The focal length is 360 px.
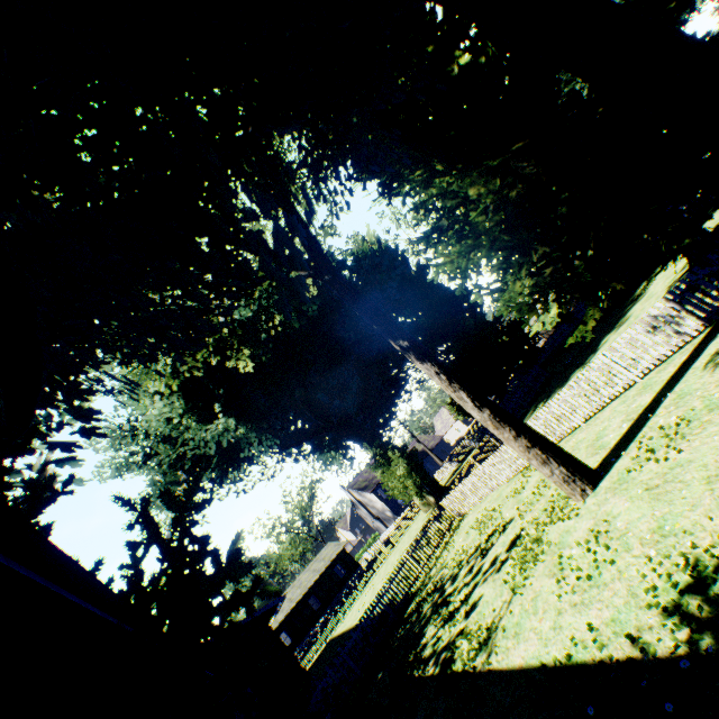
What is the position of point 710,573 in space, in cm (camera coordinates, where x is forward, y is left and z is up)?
(424, -414, -252)

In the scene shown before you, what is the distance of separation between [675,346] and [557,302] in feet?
10.4

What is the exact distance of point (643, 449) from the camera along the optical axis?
25.6ft

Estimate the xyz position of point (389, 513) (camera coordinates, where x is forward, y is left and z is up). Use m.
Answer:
(63.31, -5.24, -27.20)

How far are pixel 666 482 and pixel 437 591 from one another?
33.7 feet

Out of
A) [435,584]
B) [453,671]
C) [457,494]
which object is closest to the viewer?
[453,671]

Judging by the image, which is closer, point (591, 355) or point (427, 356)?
point (427, 356)

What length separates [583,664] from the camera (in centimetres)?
504

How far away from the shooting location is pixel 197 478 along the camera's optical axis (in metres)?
3.75

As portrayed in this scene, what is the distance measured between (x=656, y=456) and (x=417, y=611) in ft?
36.2

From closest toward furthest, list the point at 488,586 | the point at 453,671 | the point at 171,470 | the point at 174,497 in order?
the point at 174,497 < the point at 453,671 < the point at 488,586 < the point at 171,470

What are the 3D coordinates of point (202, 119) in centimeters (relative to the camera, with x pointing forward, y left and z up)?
(519, 226, 346)

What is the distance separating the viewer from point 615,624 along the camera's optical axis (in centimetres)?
506

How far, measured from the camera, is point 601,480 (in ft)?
27.9

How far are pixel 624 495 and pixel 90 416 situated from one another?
382 inches

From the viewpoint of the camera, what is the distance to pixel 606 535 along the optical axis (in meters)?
6.68

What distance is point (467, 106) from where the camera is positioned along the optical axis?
1272 cm

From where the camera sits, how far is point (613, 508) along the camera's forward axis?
717 cm

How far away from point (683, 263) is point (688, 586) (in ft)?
58.2

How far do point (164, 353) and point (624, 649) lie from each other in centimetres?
738

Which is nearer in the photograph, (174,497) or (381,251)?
(174,497)

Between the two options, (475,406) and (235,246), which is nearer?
(235,246)

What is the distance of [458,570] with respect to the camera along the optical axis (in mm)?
13234
